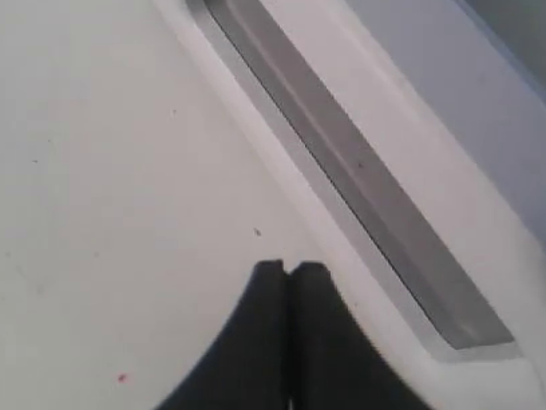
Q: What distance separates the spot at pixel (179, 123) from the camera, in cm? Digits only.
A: 42.6
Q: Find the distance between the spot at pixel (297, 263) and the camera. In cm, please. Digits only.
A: 40.1
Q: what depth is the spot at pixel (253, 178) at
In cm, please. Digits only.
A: 41.6
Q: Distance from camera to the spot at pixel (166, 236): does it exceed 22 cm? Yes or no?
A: Yes
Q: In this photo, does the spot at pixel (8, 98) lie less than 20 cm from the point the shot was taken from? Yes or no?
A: No
